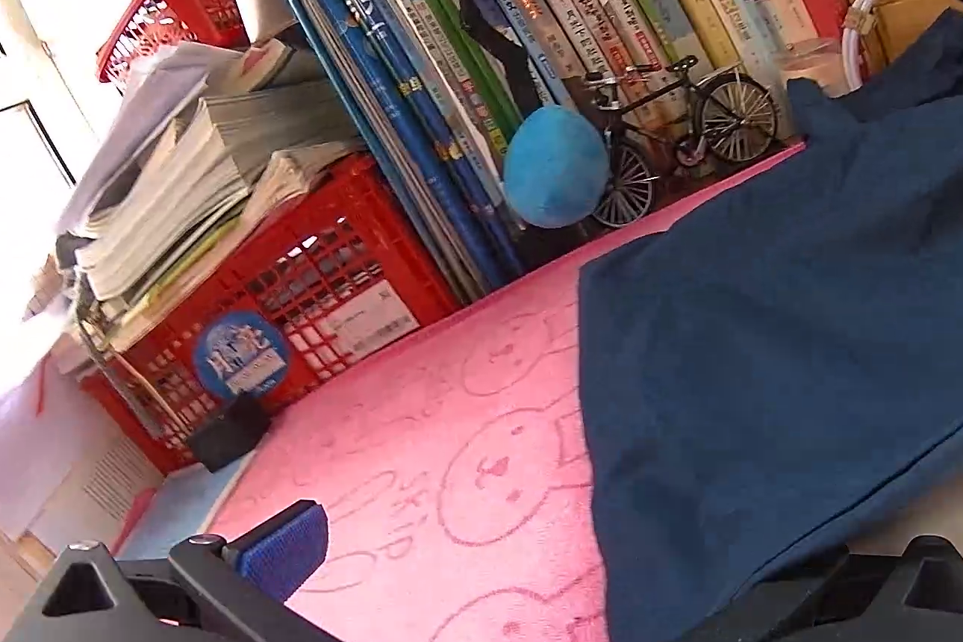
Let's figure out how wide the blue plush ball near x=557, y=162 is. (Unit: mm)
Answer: Just about 64 millimetres.
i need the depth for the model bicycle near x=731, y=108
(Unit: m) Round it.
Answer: Around 0.34 metres.
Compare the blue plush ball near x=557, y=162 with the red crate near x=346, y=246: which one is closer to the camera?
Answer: Closer: the blue plush ball
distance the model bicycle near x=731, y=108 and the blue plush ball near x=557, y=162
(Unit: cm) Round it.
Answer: About 14 centimetres, straight-line.
